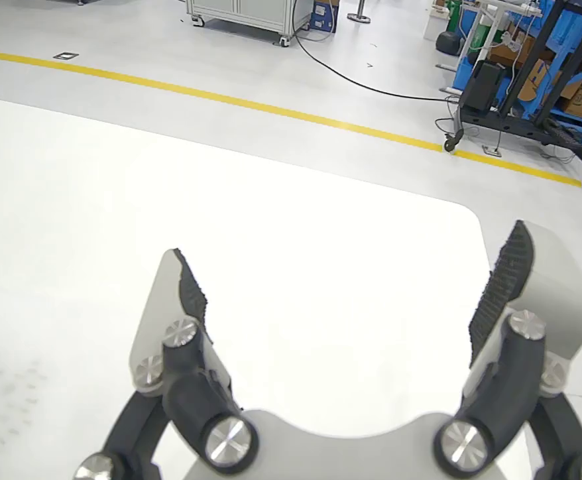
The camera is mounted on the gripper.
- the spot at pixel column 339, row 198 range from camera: 40 centimeters.
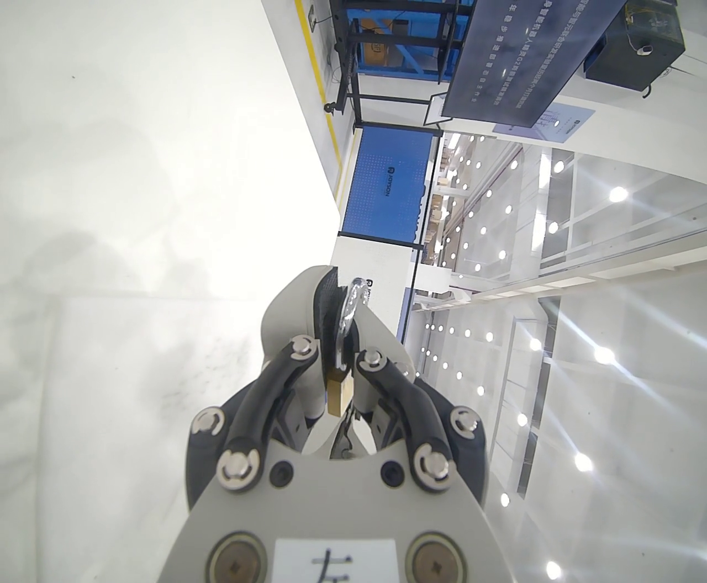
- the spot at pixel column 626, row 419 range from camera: 371 centimeters.
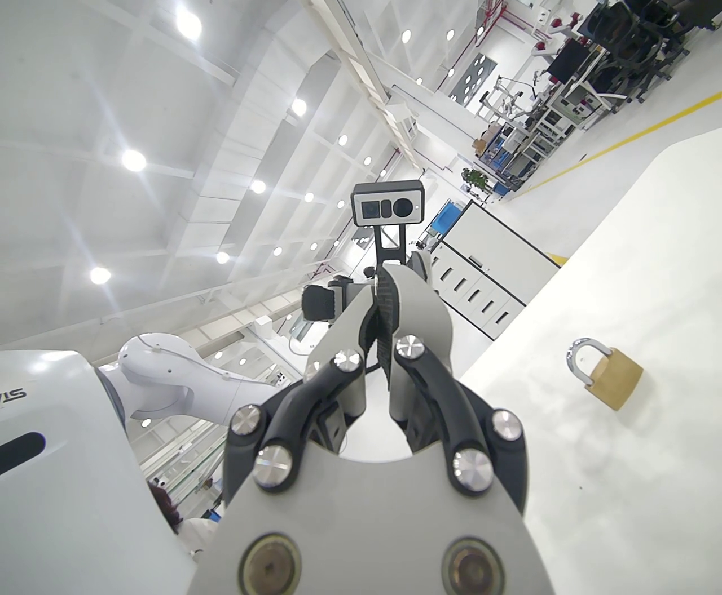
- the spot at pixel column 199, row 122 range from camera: 271 centimeters.
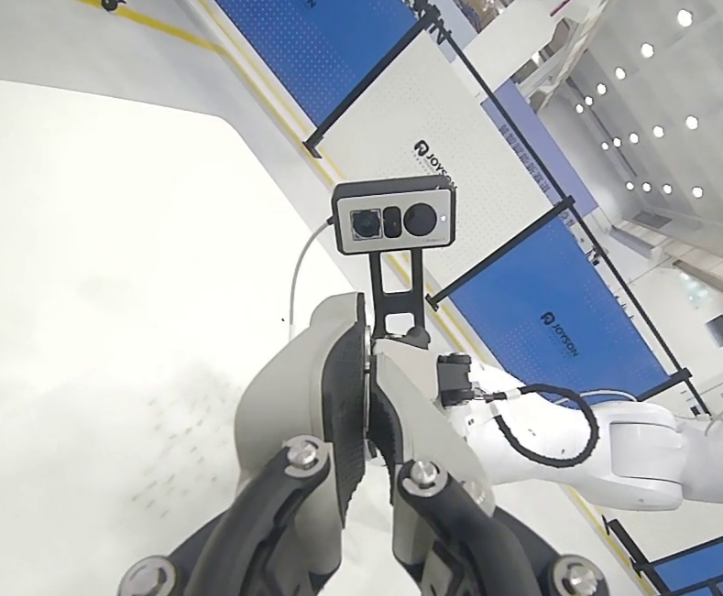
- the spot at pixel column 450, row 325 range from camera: 338 centimeters.
